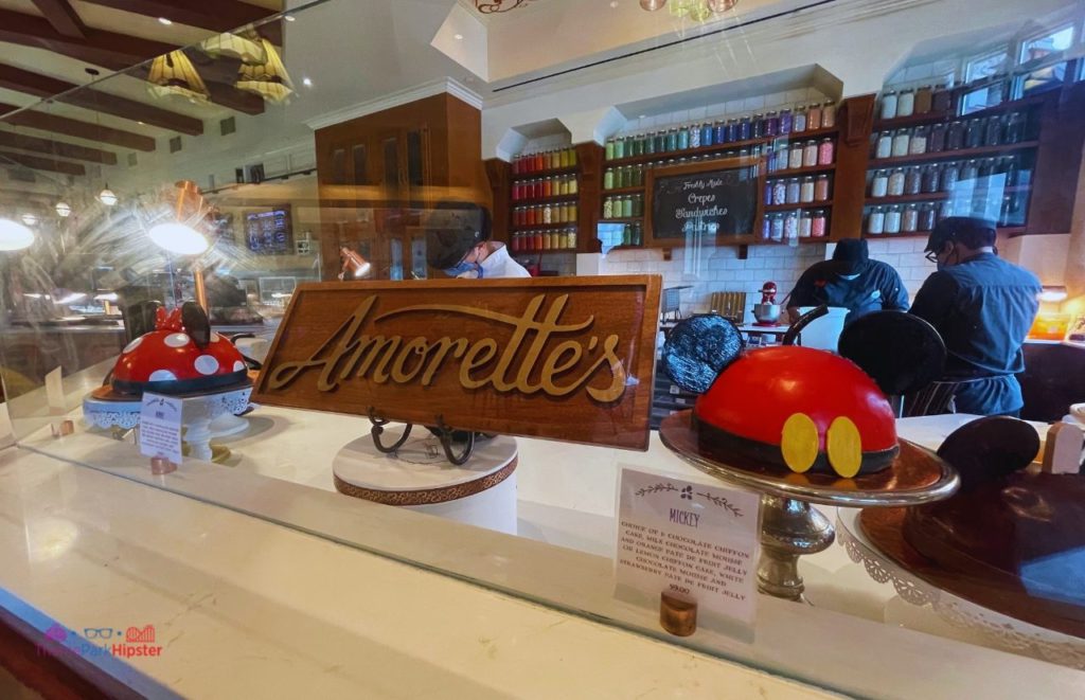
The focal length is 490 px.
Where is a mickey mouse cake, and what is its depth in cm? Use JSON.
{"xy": [780, 402], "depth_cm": 45.3}
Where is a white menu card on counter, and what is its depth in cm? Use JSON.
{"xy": [688, 545], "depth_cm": 42.8}
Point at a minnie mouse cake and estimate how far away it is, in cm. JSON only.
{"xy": [178, 358], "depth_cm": 89.1}
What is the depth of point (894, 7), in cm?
61.0
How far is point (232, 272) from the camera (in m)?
1.17
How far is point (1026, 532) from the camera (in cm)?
42.4
